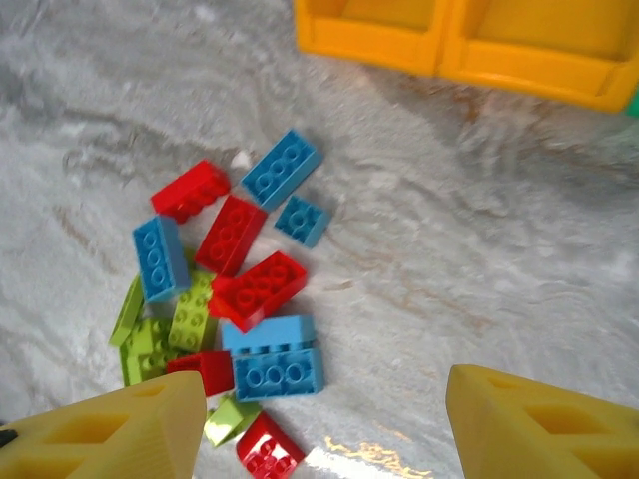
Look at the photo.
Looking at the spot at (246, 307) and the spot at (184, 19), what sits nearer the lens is the spot at (246, 307).
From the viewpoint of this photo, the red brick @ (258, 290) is 29 cm away.
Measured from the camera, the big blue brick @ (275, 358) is 29 cm away.
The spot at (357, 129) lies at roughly 33 cm from the camera.
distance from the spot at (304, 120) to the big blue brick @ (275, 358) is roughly 20 cm
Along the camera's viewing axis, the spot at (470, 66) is 27 cm out.
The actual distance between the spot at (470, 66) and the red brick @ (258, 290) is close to 22 cm.
